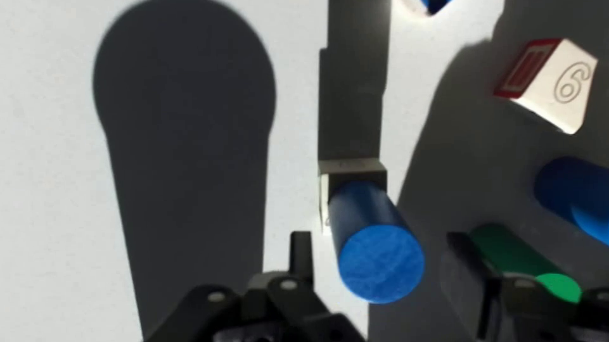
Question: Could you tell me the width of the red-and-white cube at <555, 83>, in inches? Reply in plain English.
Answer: 1.3 inches, roughly.

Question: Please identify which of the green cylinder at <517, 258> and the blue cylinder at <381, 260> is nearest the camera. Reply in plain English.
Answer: The blue cylinder is closer to the camera.

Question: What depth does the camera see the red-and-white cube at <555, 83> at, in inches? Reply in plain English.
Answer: Looks like 7.7 inches.

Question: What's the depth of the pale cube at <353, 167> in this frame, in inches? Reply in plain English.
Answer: I'd say 8.5 inches.

